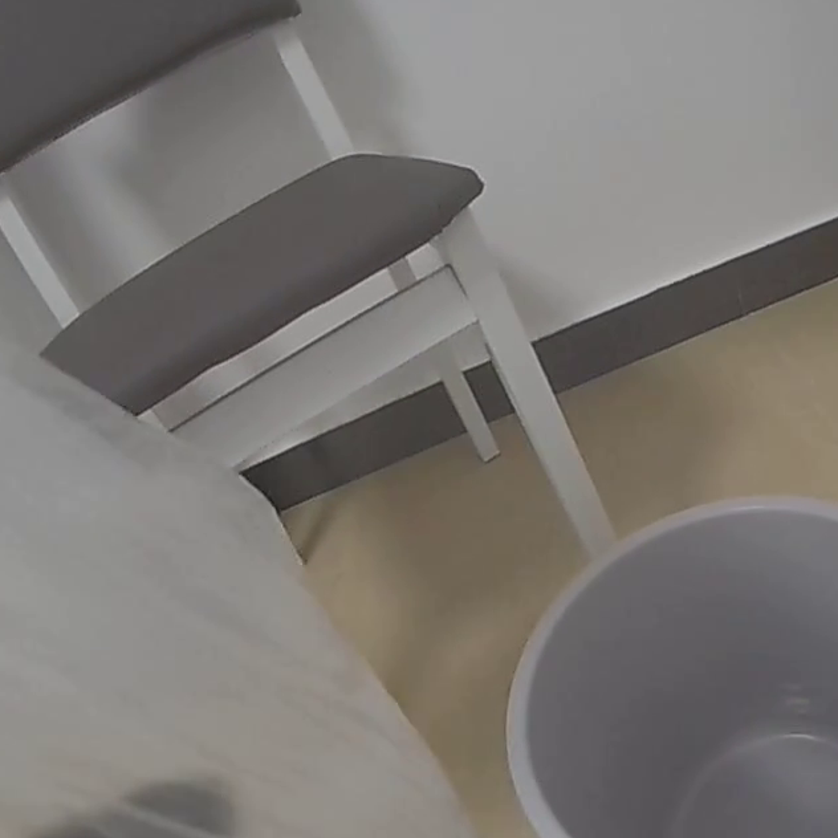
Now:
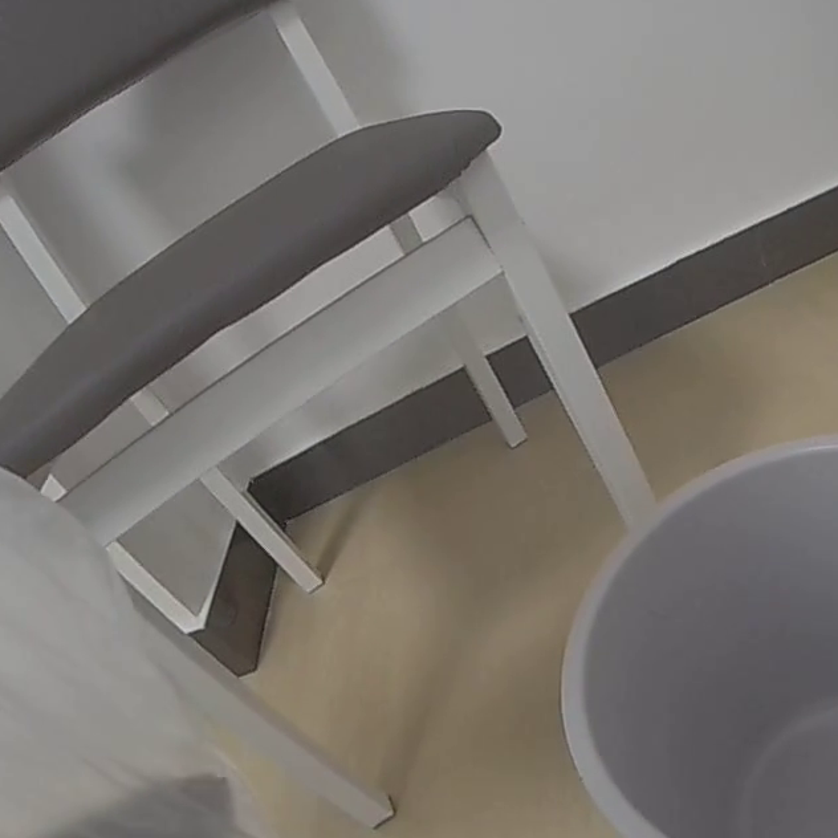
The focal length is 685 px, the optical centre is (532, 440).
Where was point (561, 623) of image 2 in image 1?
[519, 640]
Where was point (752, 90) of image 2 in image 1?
[737, 130]
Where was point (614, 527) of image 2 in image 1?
[574, 553]
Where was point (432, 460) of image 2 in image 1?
[407, 468]
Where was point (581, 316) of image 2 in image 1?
[549, 343]
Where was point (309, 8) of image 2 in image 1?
[309, 29]
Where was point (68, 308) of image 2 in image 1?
[62, 312]
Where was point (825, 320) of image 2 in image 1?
[793, 358]
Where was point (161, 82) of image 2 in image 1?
[160, 94]
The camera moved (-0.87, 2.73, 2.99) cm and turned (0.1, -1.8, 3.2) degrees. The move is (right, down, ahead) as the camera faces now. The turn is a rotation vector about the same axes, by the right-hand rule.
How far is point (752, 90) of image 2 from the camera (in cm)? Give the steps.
Match in image 1: (737, 130)
Lens distortion: too large to triangulate
Estimated depth ~ 79.2 cm
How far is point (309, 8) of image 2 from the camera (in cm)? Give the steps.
Match in image 1: (309, 29)
Lens distortion: too large to triangulate
Estimated depth ~ 66.9 cm
